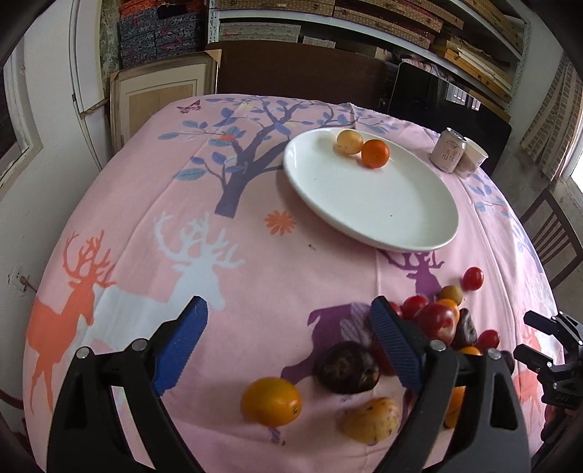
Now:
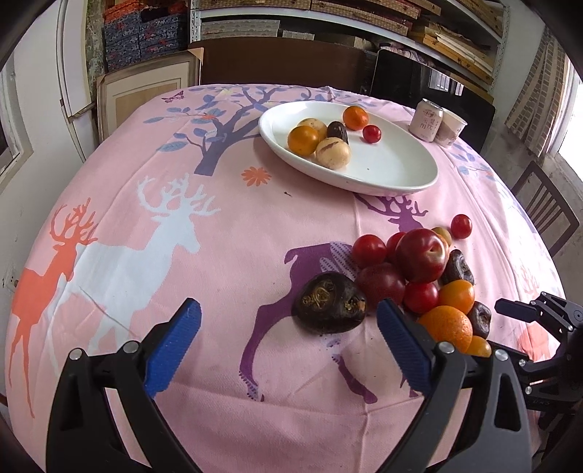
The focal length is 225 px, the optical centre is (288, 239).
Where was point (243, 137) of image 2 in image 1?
[265, 169]
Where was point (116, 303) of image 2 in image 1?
hidden
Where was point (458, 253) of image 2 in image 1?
[466, 313]
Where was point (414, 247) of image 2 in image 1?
[429, 324]
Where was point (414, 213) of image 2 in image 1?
[431, 265]
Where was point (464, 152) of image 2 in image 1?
[481, 184]
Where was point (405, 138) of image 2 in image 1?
[427, 176]
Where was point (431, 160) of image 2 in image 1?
[452, 204]
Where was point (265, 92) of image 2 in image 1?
[286, 109]
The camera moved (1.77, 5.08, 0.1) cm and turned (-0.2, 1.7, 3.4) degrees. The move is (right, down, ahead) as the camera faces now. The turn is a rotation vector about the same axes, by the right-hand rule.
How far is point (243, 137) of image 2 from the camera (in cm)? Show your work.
Same point in image 1: (265, 169)
Lens distortion: too large to triangulate
Depth ≈ 28.9 cm
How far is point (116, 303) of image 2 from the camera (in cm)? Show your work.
Same point in image 1: hidden, so can't triangulate
Depth ≈ 12.9 cm
